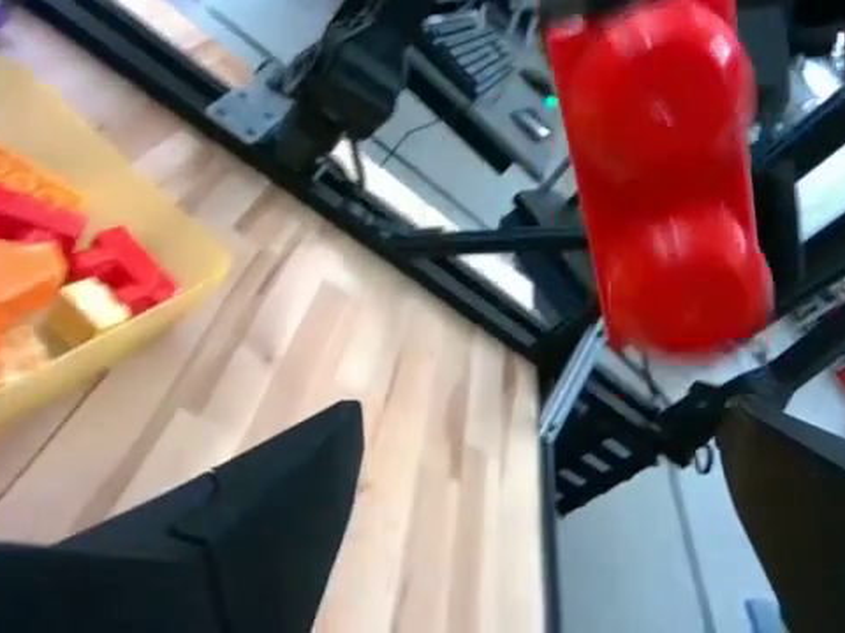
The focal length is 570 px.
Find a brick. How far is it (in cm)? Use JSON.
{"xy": [661, 176], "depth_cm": 8.5}
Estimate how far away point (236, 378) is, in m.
0.397
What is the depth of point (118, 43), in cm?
50.6
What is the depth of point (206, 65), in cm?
59.3
